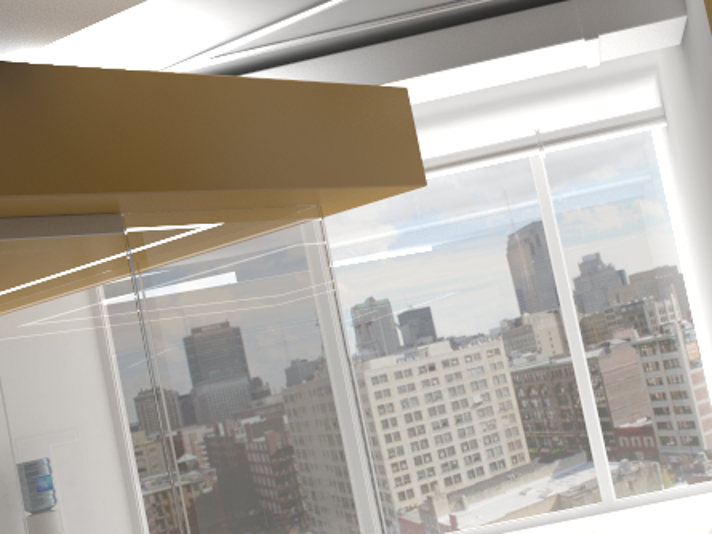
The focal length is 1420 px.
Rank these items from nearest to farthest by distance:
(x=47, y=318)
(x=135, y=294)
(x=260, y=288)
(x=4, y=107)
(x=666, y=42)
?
(x=4, y=107) < (x=47, y=318) < (x=135, y=294) < (x=260, y=288) < (x=666, y=42)

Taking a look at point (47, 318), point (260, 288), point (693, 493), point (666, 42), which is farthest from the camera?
point (693, 493)

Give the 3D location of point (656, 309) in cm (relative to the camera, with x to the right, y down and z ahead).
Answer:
(354, 50, 1649)

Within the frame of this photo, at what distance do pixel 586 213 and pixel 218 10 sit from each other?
339 inches

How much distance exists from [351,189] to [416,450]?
8.22 m

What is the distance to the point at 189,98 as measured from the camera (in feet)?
26.9

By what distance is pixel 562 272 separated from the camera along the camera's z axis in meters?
16.7

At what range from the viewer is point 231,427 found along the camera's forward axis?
8.59 m

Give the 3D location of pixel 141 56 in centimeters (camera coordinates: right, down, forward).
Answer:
(-144, -142, 969)

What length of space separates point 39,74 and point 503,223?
10057 mm

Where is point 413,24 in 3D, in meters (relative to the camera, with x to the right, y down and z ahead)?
(0.42, -1.75, 10.22)

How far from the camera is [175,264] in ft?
28.0

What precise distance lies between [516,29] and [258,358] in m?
3.06

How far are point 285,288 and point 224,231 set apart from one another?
60 cm

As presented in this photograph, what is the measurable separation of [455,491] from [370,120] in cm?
831

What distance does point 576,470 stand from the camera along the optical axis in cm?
1658

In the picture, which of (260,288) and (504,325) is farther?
(504,325)

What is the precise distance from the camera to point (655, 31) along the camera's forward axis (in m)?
10.1

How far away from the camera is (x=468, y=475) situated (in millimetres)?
16798

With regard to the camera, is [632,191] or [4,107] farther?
[632,191]

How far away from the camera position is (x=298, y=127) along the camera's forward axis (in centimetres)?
885

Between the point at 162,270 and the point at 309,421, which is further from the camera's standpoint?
the point at 309,421

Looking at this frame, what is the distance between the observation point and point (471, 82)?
10.7m
